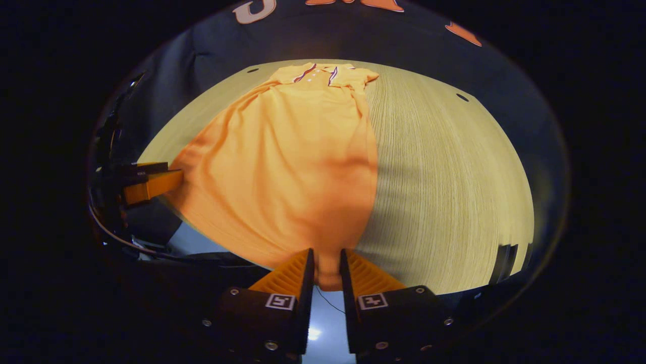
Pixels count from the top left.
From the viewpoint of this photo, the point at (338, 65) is 36.5 cm away.
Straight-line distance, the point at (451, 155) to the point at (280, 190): 24.3 cm.
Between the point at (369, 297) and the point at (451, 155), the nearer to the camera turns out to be the point at (369, 297).
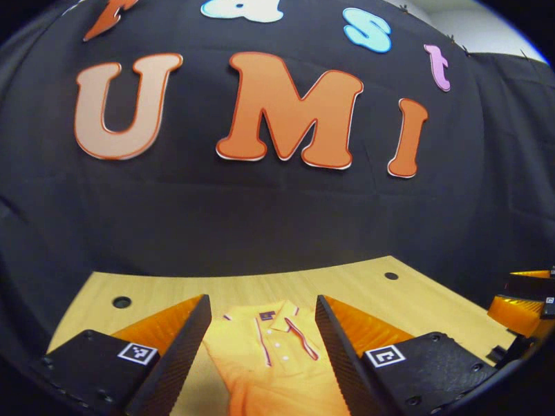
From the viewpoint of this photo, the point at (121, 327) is 33.2 cm away.
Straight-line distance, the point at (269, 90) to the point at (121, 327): 72.6 cm.
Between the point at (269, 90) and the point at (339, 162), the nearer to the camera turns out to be the point at (269, 90).
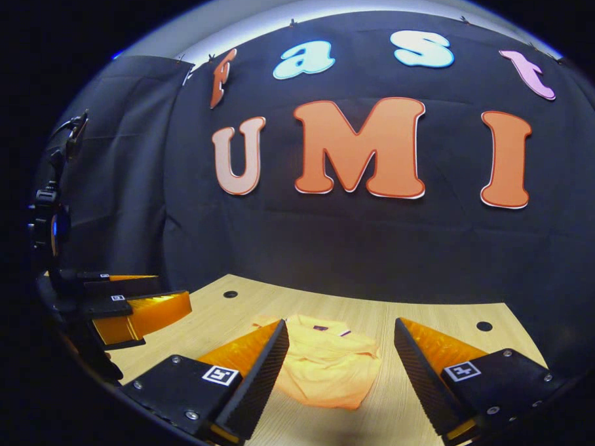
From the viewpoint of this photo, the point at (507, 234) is 36.0 cm away.
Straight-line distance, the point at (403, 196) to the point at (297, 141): 34.6 cm.
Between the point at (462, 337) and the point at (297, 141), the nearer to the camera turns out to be the point at (462, 337).
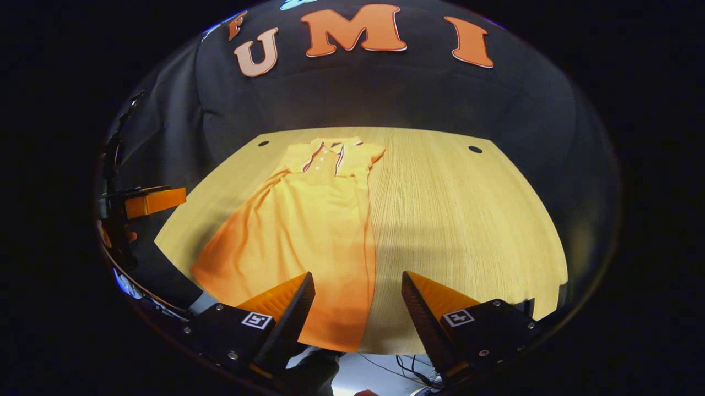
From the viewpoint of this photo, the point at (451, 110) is 50.5 cm away.
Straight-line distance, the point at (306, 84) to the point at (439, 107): 52.2 cm.
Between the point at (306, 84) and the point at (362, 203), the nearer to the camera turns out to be the point at (362, 203).
